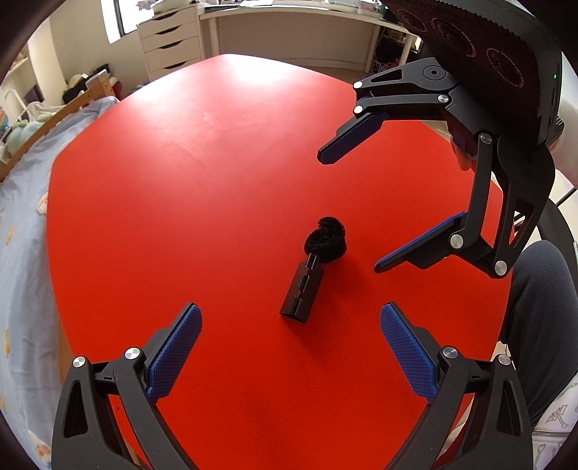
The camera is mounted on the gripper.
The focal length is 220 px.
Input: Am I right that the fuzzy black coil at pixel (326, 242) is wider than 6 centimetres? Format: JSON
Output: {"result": false}
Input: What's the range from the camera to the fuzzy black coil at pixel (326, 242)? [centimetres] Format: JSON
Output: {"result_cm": 15.3}
